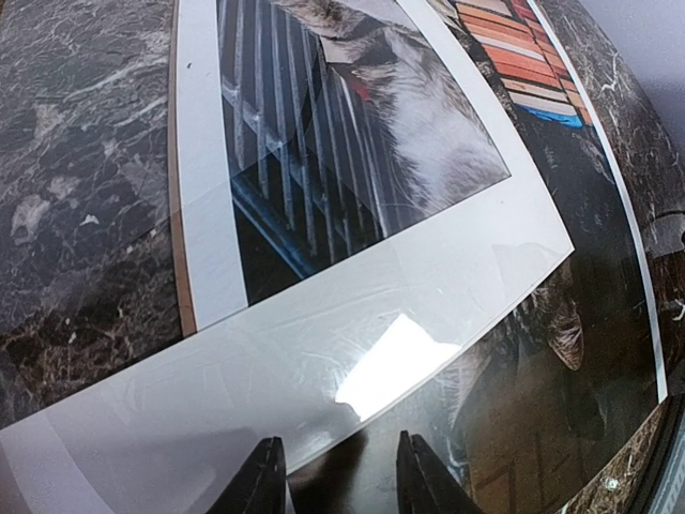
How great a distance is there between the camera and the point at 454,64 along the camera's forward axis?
0.549 ft

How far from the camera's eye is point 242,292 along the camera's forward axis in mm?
106

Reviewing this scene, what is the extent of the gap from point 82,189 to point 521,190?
18.3 centimetres

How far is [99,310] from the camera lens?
0.09 metres

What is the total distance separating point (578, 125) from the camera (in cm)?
20.8

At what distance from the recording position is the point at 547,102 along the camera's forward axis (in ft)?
0.65

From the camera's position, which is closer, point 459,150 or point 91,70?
point 91,70

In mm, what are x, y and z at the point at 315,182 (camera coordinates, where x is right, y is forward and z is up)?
(-6, 123, 26)

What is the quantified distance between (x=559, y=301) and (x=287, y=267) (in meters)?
0.13

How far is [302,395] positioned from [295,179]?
0.228ft

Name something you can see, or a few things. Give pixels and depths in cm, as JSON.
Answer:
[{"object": "grey cat", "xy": [437, 123], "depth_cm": 15.0}]

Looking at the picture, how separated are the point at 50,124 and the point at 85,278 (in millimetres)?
57

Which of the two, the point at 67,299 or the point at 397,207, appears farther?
the point at 397,207

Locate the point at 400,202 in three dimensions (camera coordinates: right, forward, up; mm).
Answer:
(25, 133, 20)

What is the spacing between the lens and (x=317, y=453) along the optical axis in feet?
0.34

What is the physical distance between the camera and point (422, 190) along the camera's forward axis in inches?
5.44

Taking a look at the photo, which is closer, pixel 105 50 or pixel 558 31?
pixel 105 50

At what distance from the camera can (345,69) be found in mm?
140
